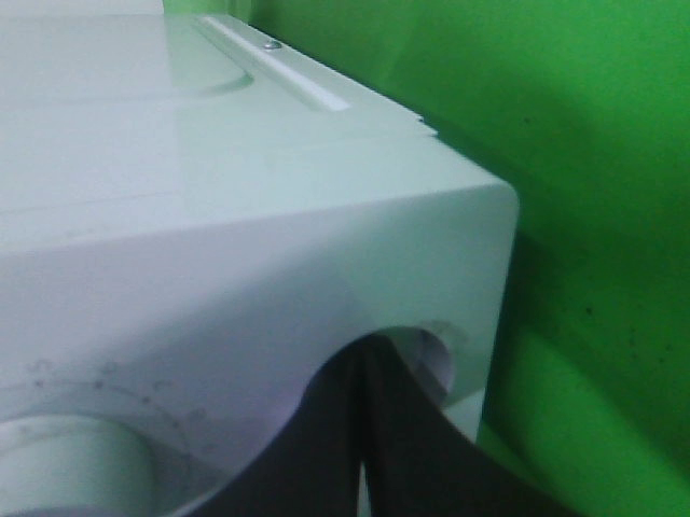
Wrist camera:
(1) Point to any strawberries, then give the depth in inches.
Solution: The camera can't see the strawberries from here.
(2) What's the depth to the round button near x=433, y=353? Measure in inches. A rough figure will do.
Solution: 5 inches
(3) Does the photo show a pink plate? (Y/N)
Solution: N
